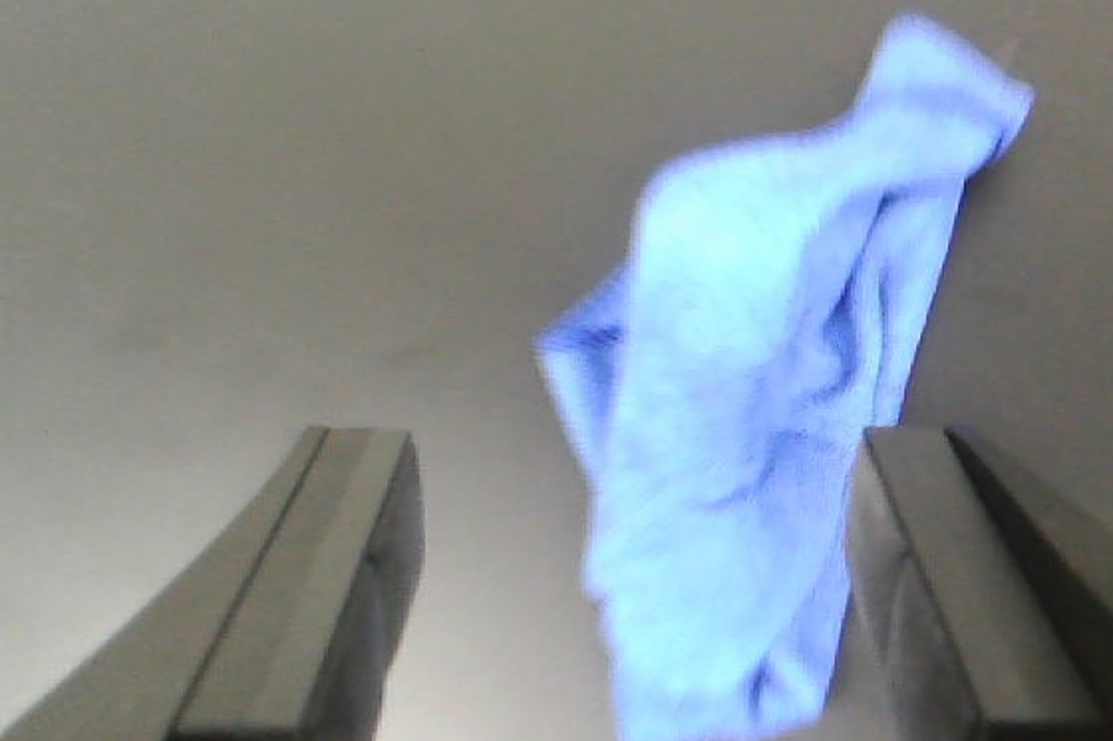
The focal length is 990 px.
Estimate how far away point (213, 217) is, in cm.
34.6
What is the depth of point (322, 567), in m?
0.086
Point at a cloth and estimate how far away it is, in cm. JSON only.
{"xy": [718, 378], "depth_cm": 26.4}
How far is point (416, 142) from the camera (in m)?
0.348
